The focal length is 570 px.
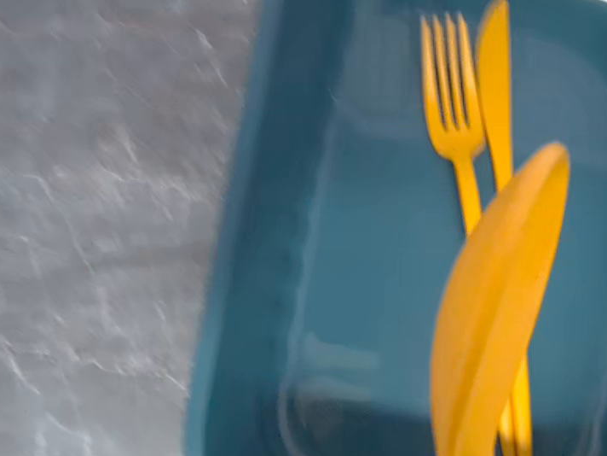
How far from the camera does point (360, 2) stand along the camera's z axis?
25.2 centimetres

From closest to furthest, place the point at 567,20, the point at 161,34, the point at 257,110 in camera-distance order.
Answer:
the point at 257,110 → the point at 567,20 → the point at 161,34

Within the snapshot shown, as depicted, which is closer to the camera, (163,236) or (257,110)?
(257,110)

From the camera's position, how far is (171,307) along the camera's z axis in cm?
25.5

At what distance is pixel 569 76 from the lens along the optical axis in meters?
0.237

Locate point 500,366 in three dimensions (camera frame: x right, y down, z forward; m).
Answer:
(0.028, 0.019, 0.079)

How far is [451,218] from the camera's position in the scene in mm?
237

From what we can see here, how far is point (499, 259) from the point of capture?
8.1 cm

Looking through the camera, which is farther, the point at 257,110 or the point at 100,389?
the point at 100,389

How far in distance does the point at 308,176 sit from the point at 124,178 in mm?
72

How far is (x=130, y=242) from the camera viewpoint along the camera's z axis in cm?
26.0

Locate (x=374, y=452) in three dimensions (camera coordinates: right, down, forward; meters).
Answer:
(0.028, 0.085, 0.230)

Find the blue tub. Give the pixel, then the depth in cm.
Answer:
(263, 318), 21.9 cm

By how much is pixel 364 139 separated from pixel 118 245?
10.3 cm

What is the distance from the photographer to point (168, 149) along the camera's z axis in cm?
26.3

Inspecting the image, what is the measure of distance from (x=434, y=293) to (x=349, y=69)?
0.297 feet

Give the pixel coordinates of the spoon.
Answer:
(498, 318)

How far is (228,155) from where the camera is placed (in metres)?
0.259

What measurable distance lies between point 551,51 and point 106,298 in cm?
20.4
